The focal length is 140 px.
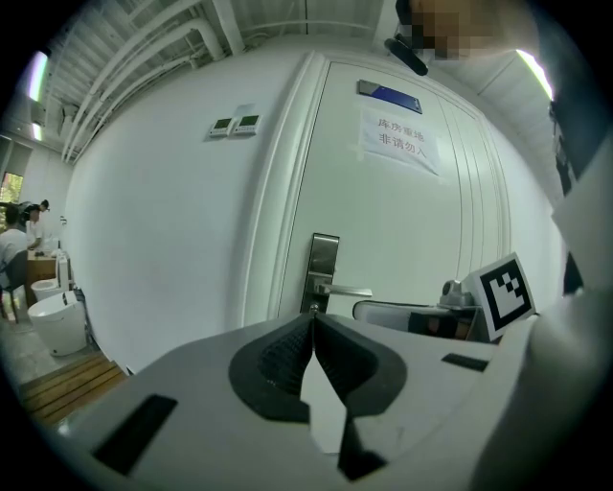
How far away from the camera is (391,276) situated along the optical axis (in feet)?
1.195

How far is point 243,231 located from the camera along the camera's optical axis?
0.377 meters

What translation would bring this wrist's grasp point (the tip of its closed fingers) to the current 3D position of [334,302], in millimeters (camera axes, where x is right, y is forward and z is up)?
(61, 255, -101)

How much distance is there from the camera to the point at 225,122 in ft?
1.283

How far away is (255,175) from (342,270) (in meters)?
0.368

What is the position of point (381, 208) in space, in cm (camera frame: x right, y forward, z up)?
(20.5, 37.5, 10.1)

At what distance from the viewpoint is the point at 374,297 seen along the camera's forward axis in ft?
1.191

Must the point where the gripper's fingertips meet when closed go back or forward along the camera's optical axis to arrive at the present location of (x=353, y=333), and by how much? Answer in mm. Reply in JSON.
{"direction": "back", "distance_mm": 39}

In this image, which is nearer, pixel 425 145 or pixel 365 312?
pixel 365 312

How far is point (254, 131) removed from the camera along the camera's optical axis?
384mm

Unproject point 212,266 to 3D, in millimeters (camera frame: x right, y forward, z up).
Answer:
(-285, 379, -64)

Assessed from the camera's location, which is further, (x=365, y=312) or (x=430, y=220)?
(x=430, y=220)

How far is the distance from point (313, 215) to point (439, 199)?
0.420 meters

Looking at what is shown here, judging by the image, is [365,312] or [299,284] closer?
[365,312]

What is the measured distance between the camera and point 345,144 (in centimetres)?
38.6

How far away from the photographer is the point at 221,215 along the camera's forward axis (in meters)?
0.384

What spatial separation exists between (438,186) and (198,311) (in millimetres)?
887

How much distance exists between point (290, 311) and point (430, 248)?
0.452 metres

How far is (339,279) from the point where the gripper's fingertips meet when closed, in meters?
0.273

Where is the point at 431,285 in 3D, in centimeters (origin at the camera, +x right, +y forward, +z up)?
(37.7, 35.6, -12.6)

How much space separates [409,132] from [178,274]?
3.091 feet

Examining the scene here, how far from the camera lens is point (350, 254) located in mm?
372

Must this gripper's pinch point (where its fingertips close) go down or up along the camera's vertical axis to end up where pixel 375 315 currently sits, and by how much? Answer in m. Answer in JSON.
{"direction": "down", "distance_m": 0.023}

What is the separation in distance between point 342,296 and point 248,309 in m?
0.255

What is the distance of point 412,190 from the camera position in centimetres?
37.2
